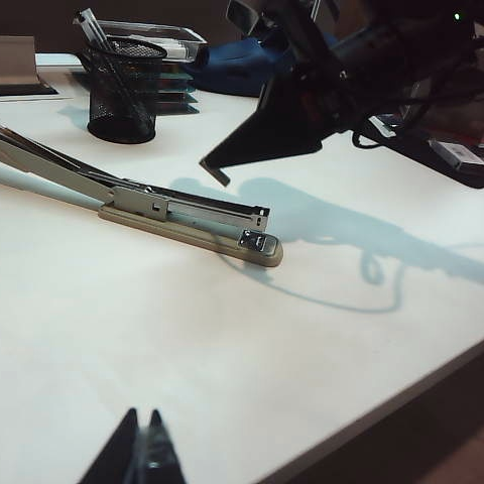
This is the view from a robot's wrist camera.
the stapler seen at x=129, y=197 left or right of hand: left
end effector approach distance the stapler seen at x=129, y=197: 0.293m
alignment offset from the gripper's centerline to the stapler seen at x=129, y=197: left by 0.042m / down by 0.074m
